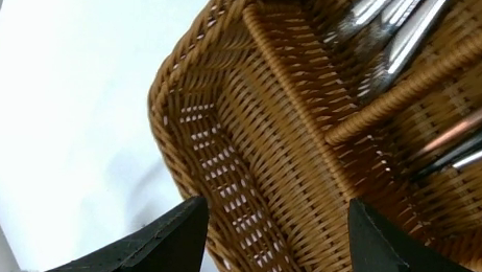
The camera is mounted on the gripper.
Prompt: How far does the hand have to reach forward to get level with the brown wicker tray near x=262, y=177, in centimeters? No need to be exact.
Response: Roughly 11 centimeters ahead of the tips.

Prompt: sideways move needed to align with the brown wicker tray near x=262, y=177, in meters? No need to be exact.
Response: Maybe 0.02 meters left.

